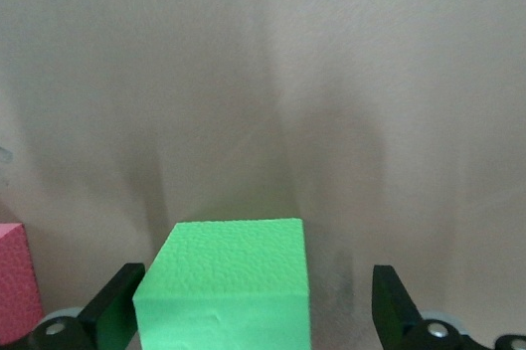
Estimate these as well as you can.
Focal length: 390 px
**If the pink block at (0, 293) were exchanged with the green block at (222, 298), would the pink block at (0, 293) have to travel leftward in the camera's view?**
no

**Sorting detections by x ascending, would the pink block at (0, 293) come before or after an object sitting exactly at the image centre?**
before

